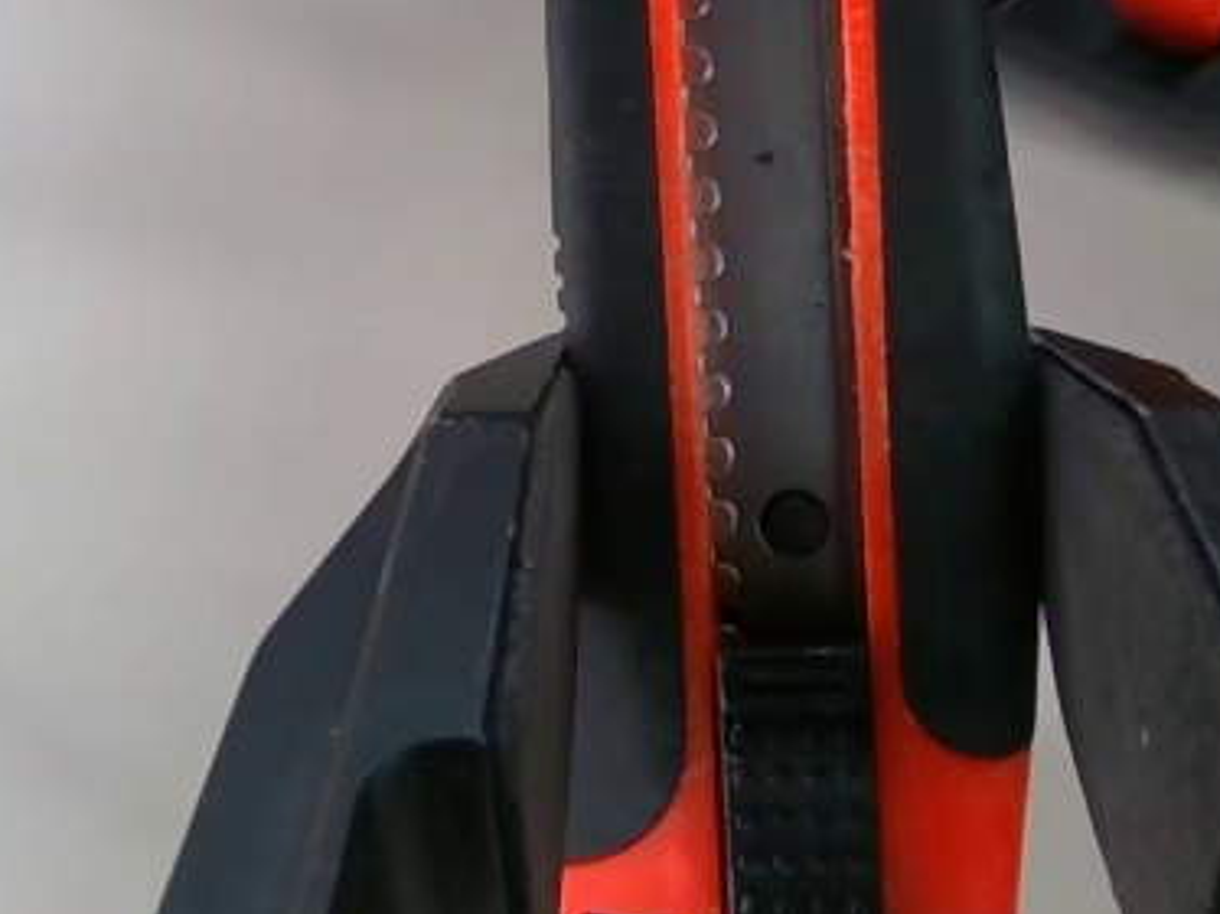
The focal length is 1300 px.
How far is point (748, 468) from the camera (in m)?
0.093
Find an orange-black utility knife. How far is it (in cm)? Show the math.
Pixel: (784, 207)
Edges: (566, 286), (1019, 282)
Size in pixels = √((1019 − 566)² + (286 − 282)²) = 453 px
True size ≈ 3.3 cm
Depth = focal length × true size / size in pixels = 1300 × 3.3 / 453 = 9.5 cm
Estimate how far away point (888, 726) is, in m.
0.092
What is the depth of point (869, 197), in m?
0.094
